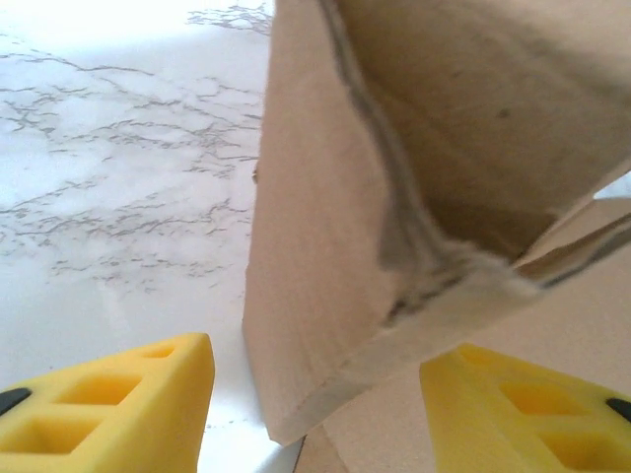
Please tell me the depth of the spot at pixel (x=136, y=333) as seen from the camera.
Around 16.6 cm.

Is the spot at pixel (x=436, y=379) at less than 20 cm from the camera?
yes

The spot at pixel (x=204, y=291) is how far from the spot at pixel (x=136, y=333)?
Best guess: 3.4 cm.

